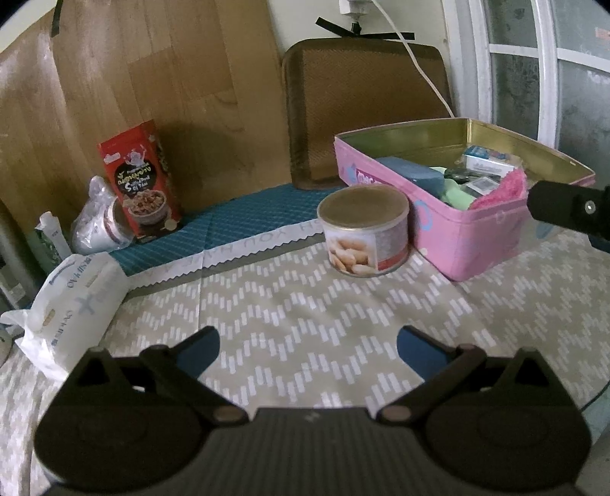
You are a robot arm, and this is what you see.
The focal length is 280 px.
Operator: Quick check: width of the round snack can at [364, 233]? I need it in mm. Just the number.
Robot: 74
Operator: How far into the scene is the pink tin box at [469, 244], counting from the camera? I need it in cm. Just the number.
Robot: 20.4
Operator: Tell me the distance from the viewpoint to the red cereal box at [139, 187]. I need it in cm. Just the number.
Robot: 36.3
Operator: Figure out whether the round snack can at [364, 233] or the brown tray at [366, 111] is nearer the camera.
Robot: round snack can
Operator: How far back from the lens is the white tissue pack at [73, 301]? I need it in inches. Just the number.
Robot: 8.5
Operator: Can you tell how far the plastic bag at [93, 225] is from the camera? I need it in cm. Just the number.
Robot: 37.9
